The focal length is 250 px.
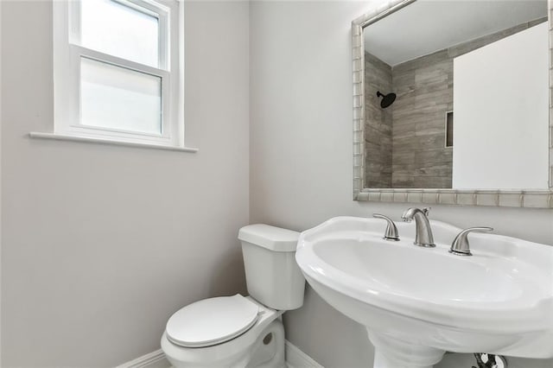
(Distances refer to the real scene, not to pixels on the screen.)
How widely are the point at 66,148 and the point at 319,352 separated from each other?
1493mm

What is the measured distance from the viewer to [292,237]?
1191mm

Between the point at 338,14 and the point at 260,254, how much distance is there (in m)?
1.18

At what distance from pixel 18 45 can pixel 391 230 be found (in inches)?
62.4

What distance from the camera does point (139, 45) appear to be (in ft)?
4.45

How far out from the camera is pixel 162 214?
4.26ft

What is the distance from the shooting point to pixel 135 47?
4.40ft

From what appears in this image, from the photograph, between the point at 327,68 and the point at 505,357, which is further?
the point at 327,68

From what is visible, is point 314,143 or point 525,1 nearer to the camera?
point 525,1

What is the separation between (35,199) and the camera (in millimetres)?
1002

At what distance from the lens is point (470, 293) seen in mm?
651

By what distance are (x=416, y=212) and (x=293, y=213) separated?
2.25ft

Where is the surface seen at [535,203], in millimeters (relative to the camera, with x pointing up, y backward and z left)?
(-52, -655, -688)

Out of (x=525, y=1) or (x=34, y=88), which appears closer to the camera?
(x=525, y=1)

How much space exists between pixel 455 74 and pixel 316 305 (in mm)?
1119

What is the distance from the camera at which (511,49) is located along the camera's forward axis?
2.33 ft

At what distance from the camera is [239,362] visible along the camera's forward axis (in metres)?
1.04

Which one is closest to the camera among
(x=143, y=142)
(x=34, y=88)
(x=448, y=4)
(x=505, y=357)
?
(x=505, y=357)

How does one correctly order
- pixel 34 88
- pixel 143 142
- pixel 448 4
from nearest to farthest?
pixel 448 4 < pixel 34 88 < pixel 143 142

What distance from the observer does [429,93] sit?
0.86m

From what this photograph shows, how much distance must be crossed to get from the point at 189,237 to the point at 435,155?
1241 mm

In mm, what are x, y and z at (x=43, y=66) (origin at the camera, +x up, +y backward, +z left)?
(489, -1021, 966)

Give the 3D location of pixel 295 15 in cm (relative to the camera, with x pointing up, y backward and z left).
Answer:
(89, -131, -10)
